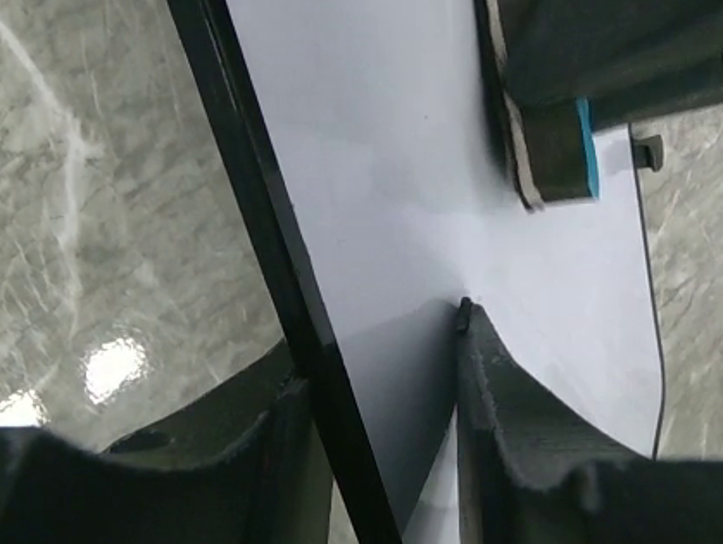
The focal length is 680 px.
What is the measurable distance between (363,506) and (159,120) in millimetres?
202

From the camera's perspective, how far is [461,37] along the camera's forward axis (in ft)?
0.516

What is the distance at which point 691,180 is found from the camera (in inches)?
16.14

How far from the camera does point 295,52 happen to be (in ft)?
0.348

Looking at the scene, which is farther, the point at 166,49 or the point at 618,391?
the point at 166,49

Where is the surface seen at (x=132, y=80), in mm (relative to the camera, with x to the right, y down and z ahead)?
(-88, -74, 267)

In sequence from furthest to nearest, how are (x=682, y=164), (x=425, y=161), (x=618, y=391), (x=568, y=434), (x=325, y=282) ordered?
(x=682, y=164)
(x=618, y=391)
(x=425, y=161)
(x=325, y=282)
(x=568, y=434)

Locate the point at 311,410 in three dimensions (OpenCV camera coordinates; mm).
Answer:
(-7, 20, 102)

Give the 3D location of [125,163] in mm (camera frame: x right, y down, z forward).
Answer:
(-92, -43, 273)

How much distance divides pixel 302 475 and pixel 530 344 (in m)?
0.099

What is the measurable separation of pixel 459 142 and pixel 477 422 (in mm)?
83

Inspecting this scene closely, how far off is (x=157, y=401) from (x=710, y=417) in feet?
1.260

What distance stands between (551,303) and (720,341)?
33.6cm

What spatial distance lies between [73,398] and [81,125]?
10.9cm

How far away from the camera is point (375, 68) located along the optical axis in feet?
0.411

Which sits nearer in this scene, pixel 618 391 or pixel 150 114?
pixel 618 391

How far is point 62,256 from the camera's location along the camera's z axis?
0.894 ft

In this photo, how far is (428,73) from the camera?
0.143m

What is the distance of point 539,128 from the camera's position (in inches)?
6.38

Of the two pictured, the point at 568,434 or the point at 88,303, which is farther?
the point at 88,303

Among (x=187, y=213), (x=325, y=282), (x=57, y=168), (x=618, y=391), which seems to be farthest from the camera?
(x=187, y=213)

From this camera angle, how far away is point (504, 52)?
0.162 meters

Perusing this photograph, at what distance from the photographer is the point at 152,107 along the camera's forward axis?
27.2cm
